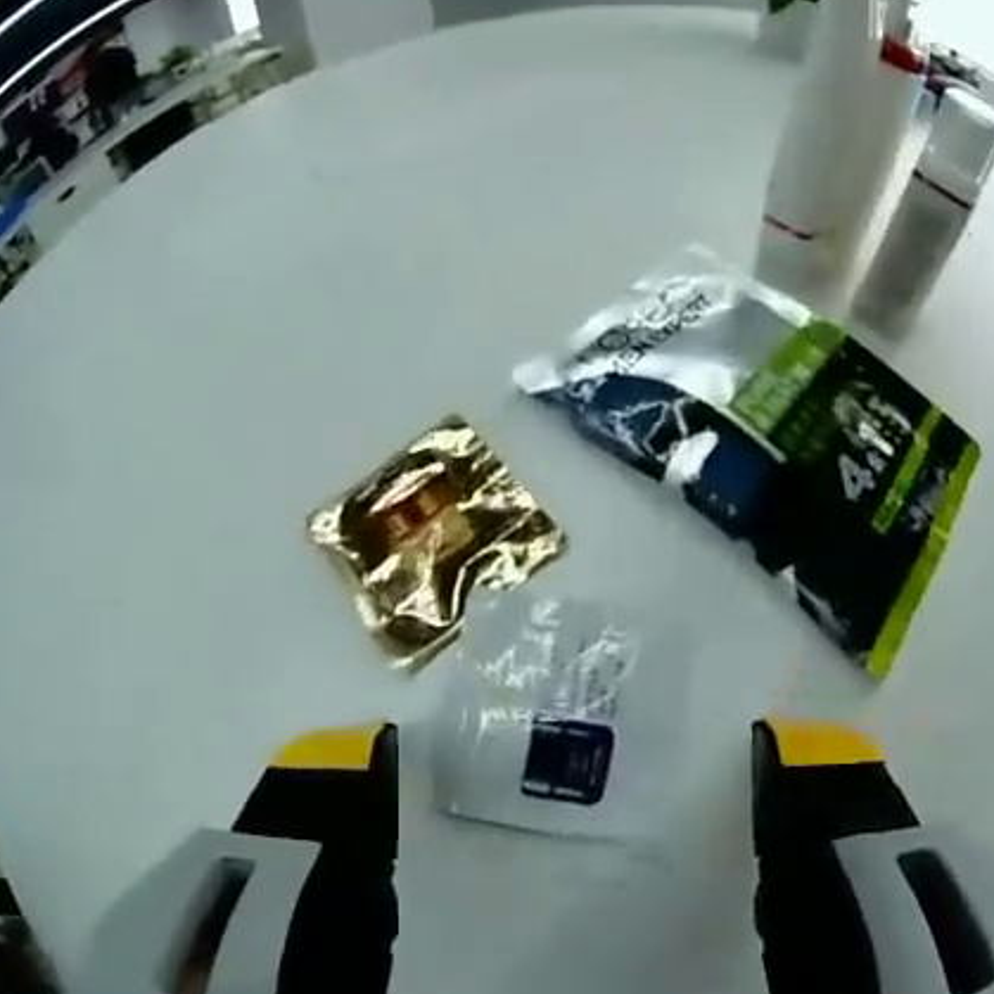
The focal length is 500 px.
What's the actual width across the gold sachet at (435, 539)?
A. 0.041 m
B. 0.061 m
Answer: B
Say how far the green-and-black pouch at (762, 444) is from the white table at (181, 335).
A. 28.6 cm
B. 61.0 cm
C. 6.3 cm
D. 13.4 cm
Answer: A
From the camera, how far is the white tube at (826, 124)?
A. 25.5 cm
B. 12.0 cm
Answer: B
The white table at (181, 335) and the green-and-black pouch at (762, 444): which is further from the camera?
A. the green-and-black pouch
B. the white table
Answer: B
